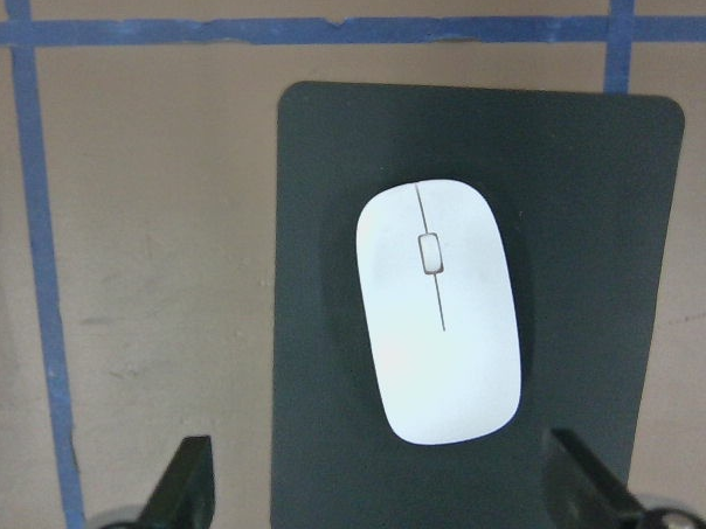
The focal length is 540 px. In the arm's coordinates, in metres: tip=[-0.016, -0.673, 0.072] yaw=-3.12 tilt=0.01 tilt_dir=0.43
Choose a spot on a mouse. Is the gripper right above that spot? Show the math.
Mouse: at (437, 292)
Where the gripper would land: (362, 359)
Error right in the picture ≈ 0.028 m
Error up in the picture ≈ 0.034 m
Picture right, in the arm's axes = (cos(yaw), sin(yaw)) = (cos(-3.12), sin(-3.12)) = (-1.000, -0.022)
Picture up, in the arm's axes = (-sin(yaw), cos(yaw)) = (0.022, -1.000)
Move = error right × picture right + error up × picture up = 0.028 × (-1.000, -0.022) + 0.034 × (0.022, -1.000) = (-0.027, -0.035) m
Goal = tip + move = (-0.016, -0.673) + (-0.027, -0.035) = (-0.043, -0.708) m
Distance to move = √((-0.027)² + (-0.035)²) = 0.044 m
Lined up (within 0.02 m)? 0.044 ≥ 0.02, so no
